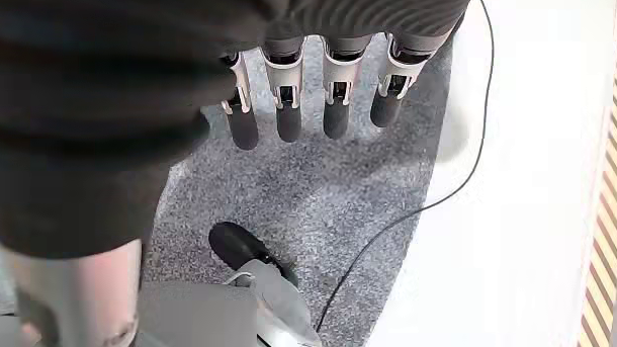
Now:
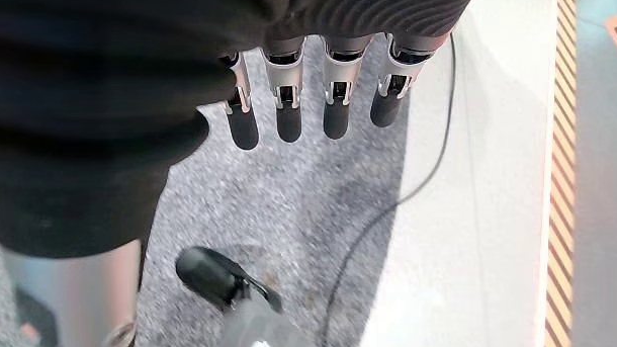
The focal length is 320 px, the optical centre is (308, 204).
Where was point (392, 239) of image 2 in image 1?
[414, 240]
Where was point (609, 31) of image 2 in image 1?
out of view
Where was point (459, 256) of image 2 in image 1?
[484, 266]
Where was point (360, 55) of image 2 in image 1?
on the gripper
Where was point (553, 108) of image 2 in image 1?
[609, 126]
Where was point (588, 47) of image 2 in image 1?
out of view
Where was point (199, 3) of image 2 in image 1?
on the gripper
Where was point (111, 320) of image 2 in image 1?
on the gripper
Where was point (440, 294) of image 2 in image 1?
[459, 301]
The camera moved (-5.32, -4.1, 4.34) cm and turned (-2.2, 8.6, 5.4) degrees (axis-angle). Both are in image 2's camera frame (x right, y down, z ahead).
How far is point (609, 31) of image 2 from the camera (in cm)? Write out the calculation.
Same point in image 1: out of view, so can't triangulate
Depth ≈ 116.4 cm
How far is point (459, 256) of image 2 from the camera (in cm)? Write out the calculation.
Same point in image 1: (484, 266)
Lens distortion: small
Corrected for the turn = (484, 266) rotated by (2.2, -8.6, -5.4) degrees = (429, 236)
Disparity in x = 429 − 459 = -30 px
Pixels from centre = 429 − 308 = 121 px
Depth = (focal length × move right − pixels from centre × move ahead) / disparity = (320 × (-5.32) − 121 × 4.34) / (-30) = (-1702.4 − 525.14) / (-30) = -2227.54 / (-30) = 74.3 cm
